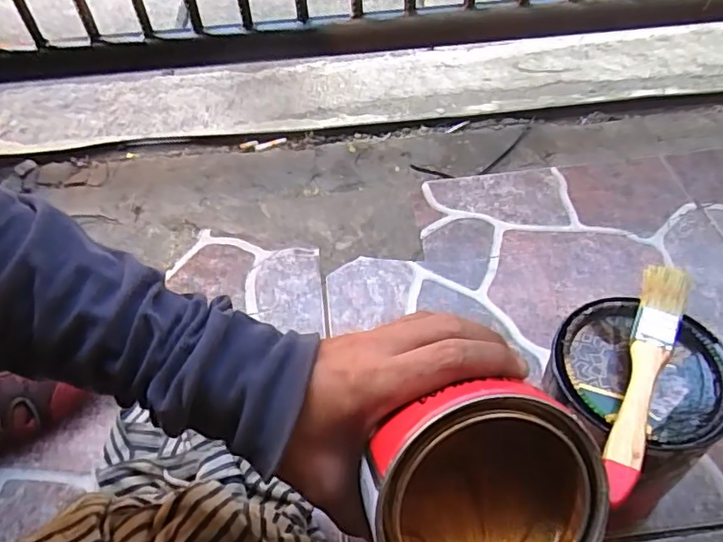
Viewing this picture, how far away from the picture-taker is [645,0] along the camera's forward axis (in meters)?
0.697

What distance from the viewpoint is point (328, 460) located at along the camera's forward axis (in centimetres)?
27.1

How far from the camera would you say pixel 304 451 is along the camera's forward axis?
269 millimetres

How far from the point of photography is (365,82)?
1.043 meters

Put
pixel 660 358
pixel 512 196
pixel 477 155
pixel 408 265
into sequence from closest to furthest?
1. pixel 660 358
2. pixel 408 265
3. pixel 512 196
4. pixel 477 155

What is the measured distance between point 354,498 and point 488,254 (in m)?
0.352

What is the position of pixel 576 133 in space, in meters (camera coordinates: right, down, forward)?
(0.294, -0.188, 0.770)

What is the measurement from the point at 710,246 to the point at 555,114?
30.2 cm

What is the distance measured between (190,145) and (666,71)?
0.817 m

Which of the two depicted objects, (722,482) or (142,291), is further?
(722,482)

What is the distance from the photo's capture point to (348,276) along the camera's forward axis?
1.855 feet

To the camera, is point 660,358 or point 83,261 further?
point 660,358

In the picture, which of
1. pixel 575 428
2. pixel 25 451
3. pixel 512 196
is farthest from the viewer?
pixel 512 196

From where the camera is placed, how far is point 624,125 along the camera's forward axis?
2.566 feet

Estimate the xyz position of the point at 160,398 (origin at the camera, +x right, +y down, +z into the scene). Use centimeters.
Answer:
(-9.2, 5.8, 25.7)

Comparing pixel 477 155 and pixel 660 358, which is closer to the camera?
pixel 660 358

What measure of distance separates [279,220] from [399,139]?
234 millimetres

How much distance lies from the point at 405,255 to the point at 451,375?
0.334 meters

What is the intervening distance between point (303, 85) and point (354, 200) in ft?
1.630

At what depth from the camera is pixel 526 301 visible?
541 mm

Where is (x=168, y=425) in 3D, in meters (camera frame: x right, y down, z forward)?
(-0.094, 0.075, 0.275)

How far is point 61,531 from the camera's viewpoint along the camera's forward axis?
323mm

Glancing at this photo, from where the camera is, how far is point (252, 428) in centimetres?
26.5
